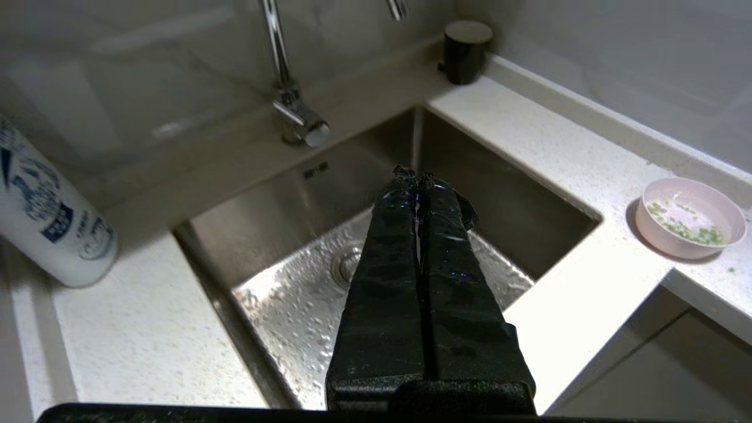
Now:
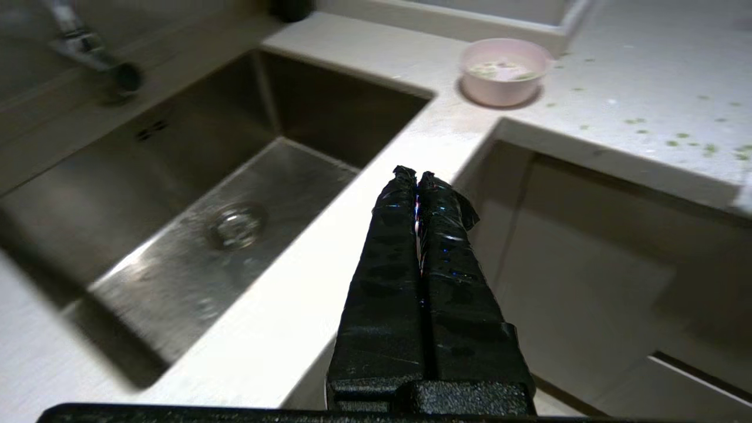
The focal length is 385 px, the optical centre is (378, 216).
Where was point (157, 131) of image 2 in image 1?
[320, 171]
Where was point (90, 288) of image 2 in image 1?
[232, 292]
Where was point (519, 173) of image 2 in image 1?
[666, 316]
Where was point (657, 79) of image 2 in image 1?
out of view
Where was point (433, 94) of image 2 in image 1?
[601, 217]
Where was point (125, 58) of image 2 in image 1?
[308, 98]
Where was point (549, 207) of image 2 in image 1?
[687, 356]
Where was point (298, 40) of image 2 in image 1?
[463, 109]
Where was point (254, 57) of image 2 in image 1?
[416, 112]
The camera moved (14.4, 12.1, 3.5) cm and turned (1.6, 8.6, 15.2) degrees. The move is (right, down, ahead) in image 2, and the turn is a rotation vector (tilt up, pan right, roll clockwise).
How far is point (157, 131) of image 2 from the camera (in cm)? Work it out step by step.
In image 1: (320, 171)
Lens distortion: small
With the camera's turn undone = (320, 171) rotated by (-1.6, -8.6, -15.2) degrees = (251, 205)
Parallax in x = 251 - 157 = 94 px
Pixels from centre = 251 - 378 = -127 px
Depth = (focal length · move right - pixels from centre · move ahead) / parallax = (385 · 14.4 - (-127) · 3.5) / 94 = (5544 - (-444.5)) / 94 = 5988.5 / 94 = 63.7 cm
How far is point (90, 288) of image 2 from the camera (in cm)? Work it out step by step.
In image 1: (232, 292)
Lens distortion: small
With the camera's turn undone = (232, 292) rotated by (-1.6, -8.6, -15.2) degrees = (190, 355)
Parallax in x = 190 - 90 = 100 px
Pixels from centre = 190 - 378 = -188 px
Depth = (focal length · move right - pixels from centre · move ahead) / parallax = (385 · 14.4 - (-188) · 3.5) / 100 = (5544 - (-658)) / 100 = 6202 / 100 = 62.0 cm
